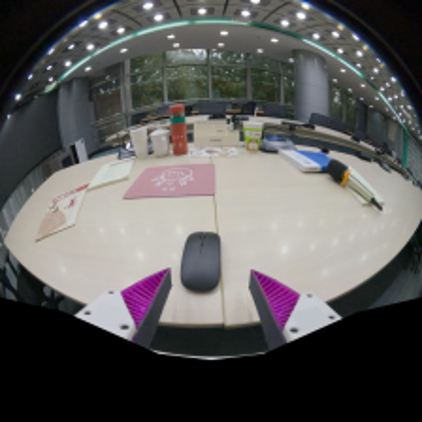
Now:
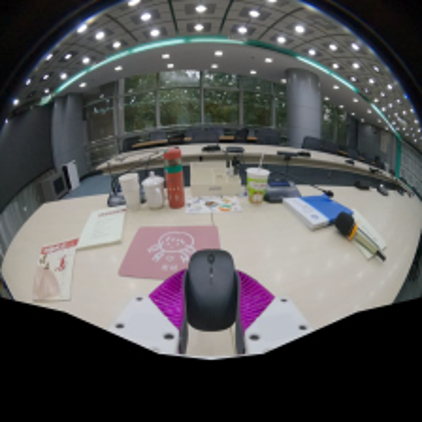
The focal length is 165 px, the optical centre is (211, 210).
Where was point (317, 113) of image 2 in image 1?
[324, 93]
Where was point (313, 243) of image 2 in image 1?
[304, 181]
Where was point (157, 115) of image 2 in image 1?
[164, 92]
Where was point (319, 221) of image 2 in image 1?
[310, 165]
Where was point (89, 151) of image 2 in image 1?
[97, 129]
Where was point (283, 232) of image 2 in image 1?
[275, 171]
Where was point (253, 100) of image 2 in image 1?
[262, 78]
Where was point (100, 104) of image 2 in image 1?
[106, 85]
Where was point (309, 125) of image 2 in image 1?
[317, 103]
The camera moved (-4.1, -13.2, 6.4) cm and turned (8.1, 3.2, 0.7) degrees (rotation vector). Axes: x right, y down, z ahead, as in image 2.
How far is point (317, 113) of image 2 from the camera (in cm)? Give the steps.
In image 1: (324, 93)
Lens distortion: too large to triangulate
Depth by eye ≈ 298.7 cm
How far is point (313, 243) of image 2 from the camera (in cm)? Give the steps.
In image 1: (304, 181)
Lens distortion: too large to triangulate
Depth by eye ≈ 42.5 cm
